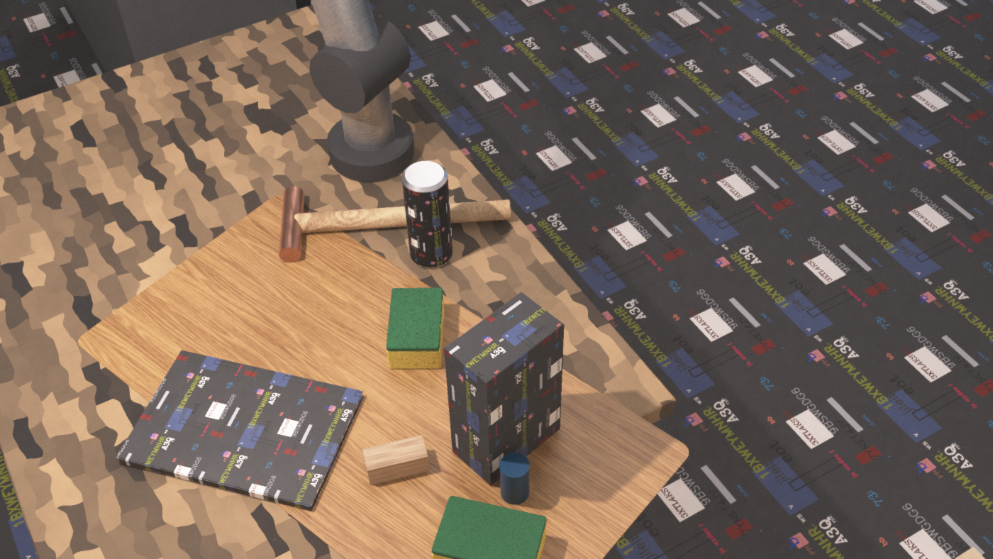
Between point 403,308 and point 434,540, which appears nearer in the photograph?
point 434,540

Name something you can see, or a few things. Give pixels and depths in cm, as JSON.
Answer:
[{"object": "book", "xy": [242, 429], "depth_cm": 121.4}, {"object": "box", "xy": [505, 385], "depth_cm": 107.3}]

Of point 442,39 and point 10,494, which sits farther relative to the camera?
point 442,39

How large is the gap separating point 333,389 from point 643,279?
3.445 ft

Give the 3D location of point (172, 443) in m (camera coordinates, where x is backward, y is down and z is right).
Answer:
(-1.204, 0.174, -0.345)

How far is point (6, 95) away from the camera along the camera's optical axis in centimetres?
260.9

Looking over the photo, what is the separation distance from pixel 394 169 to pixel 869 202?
122.0cm

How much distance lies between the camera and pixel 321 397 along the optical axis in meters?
1.241

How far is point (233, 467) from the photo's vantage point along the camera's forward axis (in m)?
1.182

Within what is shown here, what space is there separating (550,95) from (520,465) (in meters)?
1.568

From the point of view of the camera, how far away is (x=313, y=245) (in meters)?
1.415

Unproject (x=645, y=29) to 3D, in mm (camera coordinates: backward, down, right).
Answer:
(-2739, -604, 359)

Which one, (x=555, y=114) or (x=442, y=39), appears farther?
(x=442, y=39)

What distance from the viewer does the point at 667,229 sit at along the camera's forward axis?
2274 millimetres

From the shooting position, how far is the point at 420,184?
1.292m

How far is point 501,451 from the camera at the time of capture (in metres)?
1.145

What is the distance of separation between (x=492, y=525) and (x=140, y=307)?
529mm

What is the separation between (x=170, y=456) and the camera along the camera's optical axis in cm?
119.3
